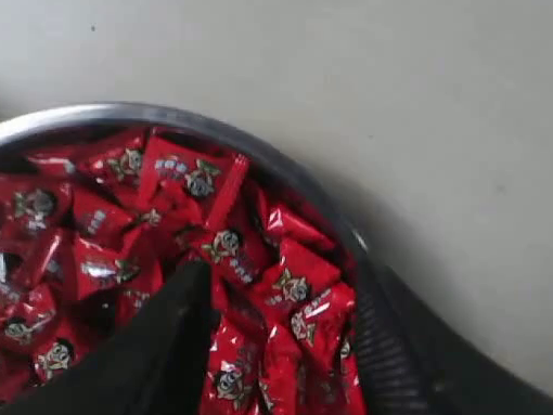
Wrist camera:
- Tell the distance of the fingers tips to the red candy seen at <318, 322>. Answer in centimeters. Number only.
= 10.5
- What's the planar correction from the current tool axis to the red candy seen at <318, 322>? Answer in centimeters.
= right by 1.4; down by 6.7
